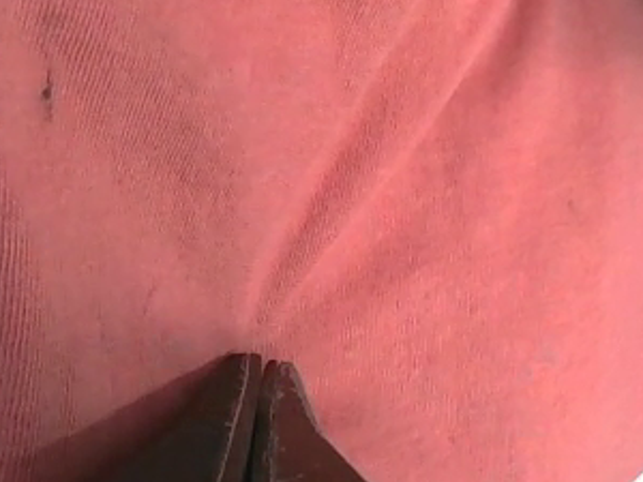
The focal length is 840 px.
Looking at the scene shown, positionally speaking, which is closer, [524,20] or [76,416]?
[76,416]

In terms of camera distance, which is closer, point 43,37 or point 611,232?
point 43,37

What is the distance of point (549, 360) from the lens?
198 mm

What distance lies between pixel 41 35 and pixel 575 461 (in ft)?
0.56

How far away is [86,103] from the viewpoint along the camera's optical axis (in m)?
0.11

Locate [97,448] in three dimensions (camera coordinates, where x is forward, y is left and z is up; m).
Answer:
(0.116, 0.031, -0.029)

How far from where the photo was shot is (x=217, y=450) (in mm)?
97

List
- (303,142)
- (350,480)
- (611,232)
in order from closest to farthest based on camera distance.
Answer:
(350,480), (303,142), (611,232)

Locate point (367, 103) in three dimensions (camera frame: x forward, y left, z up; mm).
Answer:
(152, -8, 25)

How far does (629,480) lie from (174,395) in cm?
16.8

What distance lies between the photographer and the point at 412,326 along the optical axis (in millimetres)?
167

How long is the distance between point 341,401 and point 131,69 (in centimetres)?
7.5

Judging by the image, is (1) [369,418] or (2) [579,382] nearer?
(1) [369,418]

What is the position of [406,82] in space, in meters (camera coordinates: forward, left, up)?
(0.159, -0.016, 0.030)

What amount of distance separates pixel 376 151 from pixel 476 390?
61 millimetres

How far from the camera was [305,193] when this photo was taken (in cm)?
14.3

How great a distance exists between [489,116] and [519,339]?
51 millimetres

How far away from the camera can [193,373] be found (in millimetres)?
129

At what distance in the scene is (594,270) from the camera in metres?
0.21

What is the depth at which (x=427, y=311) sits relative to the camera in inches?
6.65

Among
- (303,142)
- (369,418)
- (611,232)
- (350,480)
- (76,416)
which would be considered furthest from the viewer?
(611,232)

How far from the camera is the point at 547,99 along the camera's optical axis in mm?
187
